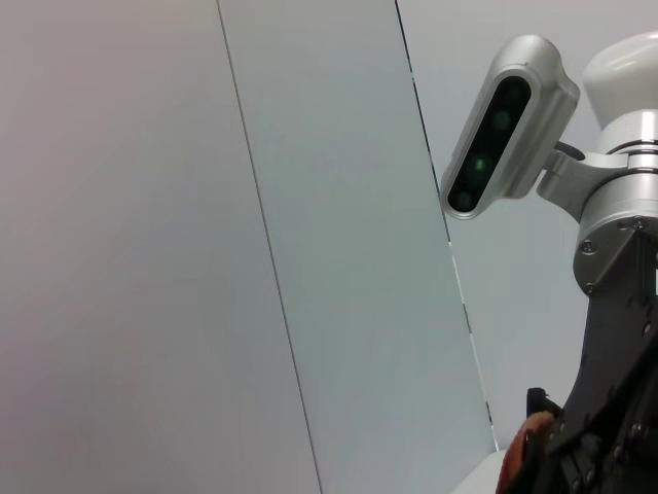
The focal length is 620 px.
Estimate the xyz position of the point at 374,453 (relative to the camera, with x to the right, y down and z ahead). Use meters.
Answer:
(0.056, 0.217, 0.669)

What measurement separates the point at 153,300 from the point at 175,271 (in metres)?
0.032

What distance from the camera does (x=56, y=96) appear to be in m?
0.448

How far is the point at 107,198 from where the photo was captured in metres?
0.466

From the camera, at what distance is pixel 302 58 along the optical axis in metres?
0.691

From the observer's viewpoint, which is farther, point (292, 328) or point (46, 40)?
point (292, 328)

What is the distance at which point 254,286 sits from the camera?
1.869 ft

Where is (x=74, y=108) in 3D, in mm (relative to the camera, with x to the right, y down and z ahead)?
(-179, -102, 458)

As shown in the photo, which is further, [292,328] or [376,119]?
[376,119]

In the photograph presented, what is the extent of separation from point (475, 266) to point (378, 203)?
0.666 ft

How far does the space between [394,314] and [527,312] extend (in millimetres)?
214

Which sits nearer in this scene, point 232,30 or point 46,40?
point 46,40

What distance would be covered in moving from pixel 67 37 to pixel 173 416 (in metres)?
0.292

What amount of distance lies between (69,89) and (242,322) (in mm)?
232

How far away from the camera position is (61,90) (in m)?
0.452

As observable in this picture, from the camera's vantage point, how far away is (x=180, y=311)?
500mm

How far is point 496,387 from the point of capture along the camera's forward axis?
88.0 cm

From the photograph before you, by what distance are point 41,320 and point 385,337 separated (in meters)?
0.407

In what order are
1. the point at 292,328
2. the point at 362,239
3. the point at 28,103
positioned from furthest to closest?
the point at 362,239
the point at 292,328
the point at 28,103

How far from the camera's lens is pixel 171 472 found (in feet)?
1.535

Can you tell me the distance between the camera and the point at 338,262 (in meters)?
0.679

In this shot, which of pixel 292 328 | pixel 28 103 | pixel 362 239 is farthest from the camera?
pixel 362 239

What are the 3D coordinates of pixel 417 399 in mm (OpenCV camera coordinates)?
(115, 180, 754)
